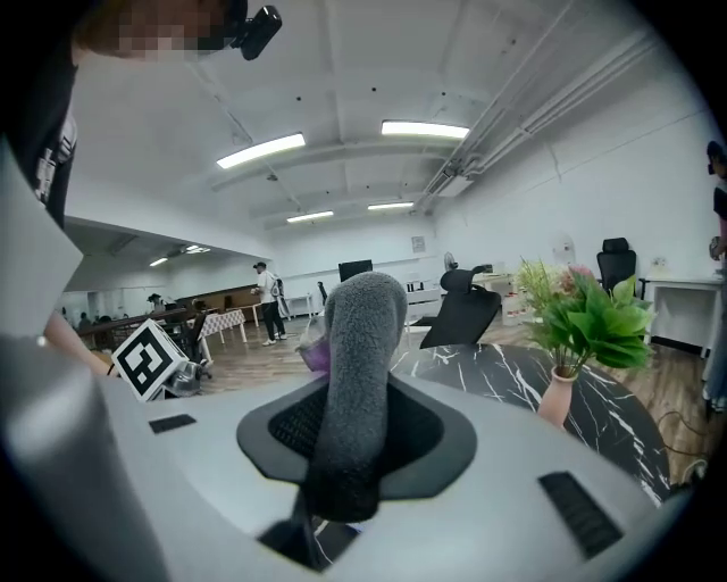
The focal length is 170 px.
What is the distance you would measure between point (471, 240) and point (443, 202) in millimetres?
1767

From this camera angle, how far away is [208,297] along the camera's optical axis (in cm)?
467.5

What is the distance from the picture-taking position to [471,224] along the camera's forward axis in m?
3.563

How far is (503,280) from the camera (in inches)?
101.82

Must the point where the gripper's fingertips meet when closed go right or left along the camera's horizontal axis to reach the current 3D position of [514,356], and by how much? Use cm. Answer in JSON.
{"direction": "right", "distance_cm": 49.6}

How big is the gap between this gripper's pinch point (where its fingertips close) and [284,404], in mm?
53

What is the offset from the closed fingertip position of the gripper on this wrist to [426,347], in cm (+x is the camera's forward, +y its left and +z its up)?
(91.6, -40.0, -32.3)

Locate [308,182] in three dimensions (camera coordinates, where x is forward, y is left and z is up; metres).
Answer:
(3.464, 1.300, 2.439)

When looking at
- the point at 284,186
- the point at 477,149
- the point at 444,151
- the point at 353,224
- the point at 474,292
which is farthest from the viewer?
the point at 353,224

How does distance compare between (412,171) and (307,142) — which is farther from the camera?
(412,171)

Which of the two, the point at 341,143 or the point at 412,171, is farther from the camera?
the point at 412,171

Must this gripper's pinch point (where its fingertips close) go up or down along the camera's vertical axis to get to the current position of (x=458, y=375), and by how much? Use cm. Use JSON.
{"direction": "down", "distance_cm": 20.0}

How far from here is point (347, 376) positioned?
8.3 cm

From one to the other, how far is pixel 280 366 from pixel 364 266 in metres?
1.847

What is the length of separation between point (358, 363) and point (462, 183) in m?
4.464

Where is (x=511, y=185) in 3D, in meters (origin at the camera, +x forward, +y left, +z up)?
(2.198, -2.605, 1.820)

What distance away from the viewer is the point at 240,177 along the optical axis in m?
2.581

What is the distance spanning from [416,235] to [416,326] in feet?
13.876

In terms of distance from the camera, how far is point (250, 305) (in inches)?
197.98

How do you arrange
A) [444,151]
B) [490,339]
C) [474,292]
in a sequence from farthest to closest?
[444,151], [490,339], [474,292]

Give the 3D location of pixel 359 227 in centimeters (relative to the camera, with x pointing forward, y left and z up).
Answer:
(521.2, 17.0, 190.8)

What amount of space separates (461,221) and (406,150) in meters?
2.286

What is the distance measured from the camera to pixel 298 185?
350.6 cm

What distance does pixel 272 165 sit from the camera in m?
2.636

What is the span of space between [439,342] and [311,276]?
4.915m

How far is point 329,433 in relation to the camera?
0.076m

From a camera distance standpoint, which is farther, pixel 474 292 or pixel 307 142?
pixel 307 142
